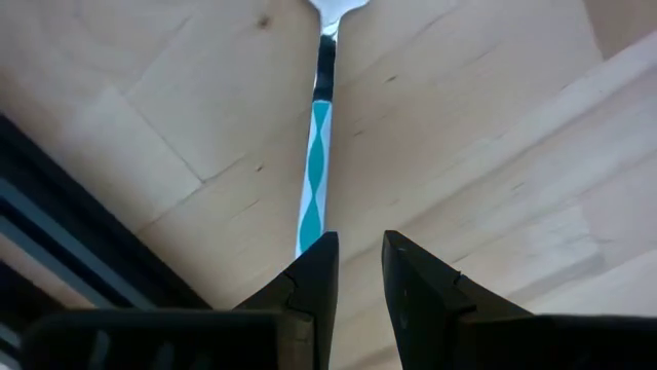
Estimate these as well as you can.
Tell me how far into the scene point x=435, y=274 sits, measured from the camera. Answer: Somewhere near 0.07 m.
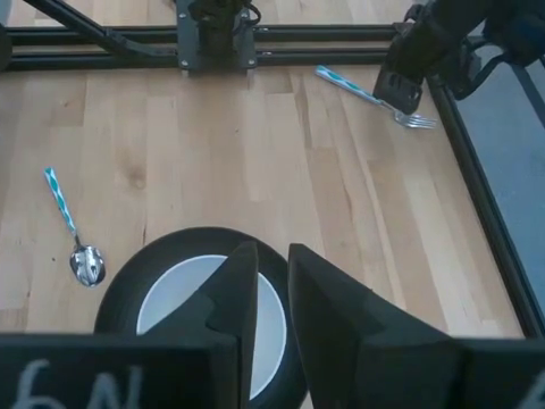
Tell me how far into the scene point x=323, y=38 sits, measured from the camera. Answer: Somewhere near 0.66 m.
